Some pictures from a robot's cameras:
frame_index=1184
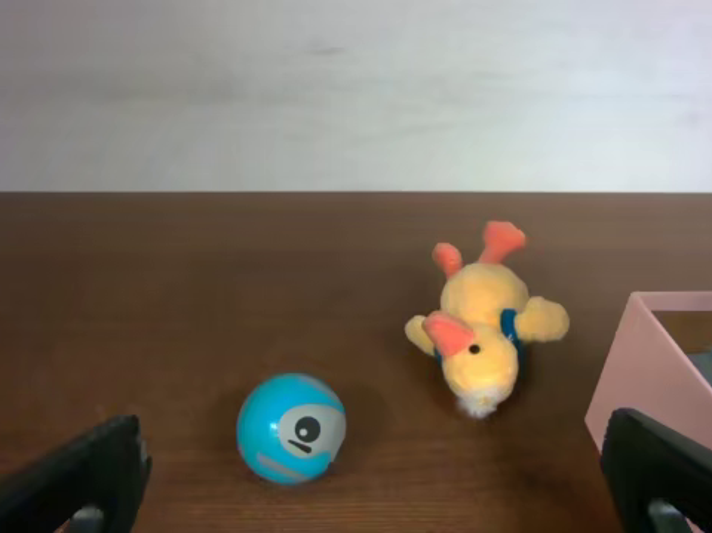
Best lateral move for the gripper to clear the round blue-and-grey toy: right.
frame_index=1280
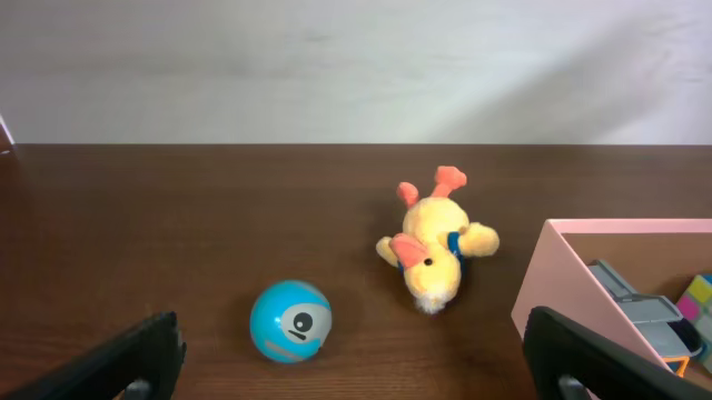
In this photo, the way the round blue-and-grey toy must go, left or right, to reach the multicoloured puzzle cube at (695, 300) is right.
